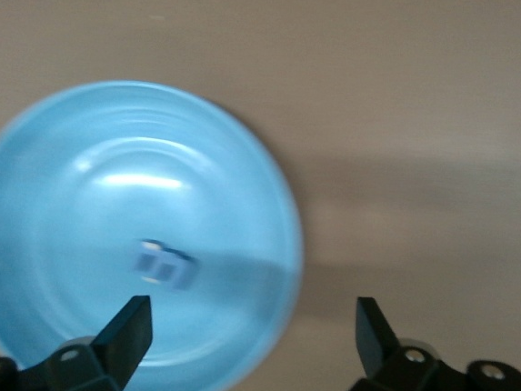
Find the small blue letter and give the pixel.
(165,264)

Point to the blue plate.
(90,145)

